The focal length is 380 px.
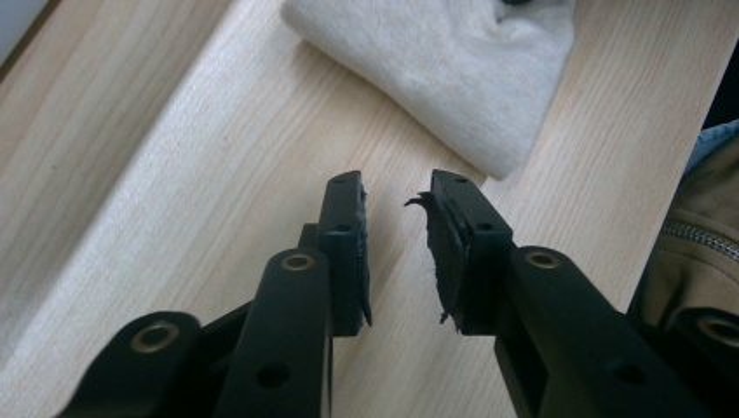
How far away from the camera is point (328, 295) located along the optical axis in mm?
66

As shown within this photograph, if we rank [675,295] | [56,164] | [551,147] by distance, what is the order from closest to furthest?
[56,164] < [551,147] < [675,295]

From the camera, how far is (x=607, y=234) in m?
0.139

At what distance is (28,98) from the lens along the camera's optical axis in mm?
115

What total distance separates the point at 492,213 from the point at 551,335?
31mm

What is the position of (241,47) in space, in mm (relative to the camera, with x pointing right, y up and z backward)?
(-42, 54, -126)

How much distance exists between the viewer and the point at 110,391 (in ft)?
0.162

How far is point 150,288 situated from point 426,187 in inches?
3.70

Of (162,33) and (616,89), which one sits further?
(616,89)

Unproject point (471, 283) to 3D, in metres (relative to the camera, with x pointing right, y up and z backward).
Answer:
(0.021, -0.015, -0.077)

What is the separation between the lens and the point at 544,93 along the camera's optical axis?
0.128 metres

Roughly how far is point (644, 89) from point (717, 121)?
0.147 meters

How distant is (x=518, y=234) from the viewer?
5.27 inches

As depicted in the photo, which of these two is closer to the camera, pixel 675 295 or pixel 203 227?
pixel 203 227

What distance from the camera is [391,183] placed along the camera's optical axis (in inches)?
5.07

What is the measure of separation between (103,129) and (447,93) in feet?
0.357

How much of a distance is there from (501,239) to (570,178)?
82 millimetres

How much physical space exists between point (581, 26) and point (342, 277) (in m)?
0.139

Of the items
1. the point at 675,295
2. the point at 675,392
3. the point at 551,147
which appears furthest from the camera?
the point at 675,295

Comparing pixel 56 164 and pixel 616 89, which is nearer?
pixel 56 164

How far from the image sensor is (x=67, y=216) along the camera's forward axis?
0.114 metres

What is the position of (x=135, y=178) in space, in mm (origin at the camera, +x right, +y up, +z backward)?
(-73, 9, -118)

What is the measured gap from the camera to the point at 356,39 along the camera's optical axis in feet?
0.379
